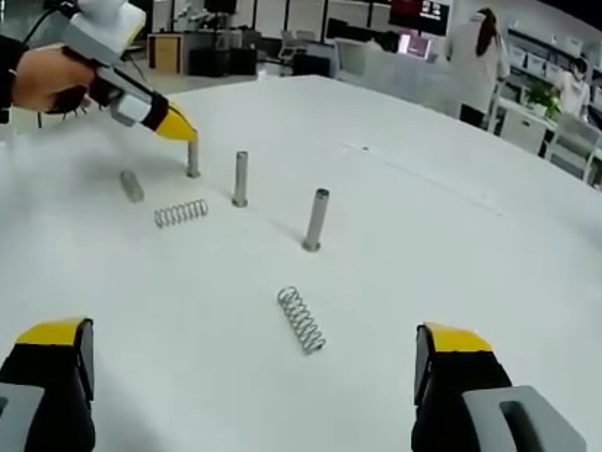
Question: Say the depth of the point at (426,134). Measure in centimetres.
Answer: 66.7 centimetres.

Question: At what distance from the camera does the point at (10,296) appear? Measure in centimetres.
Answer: 15.8 centimetres.

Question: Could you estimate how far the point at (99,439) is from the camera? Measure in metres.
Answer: 0.113 metres.

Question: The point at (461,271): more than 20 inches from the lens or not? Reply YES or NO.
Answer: NO.

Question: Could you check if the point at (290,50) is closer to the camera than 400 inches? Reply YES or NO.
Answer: YES.

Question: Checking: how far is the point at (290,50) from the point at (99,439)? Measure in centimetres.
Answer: 574.1 centimetres.

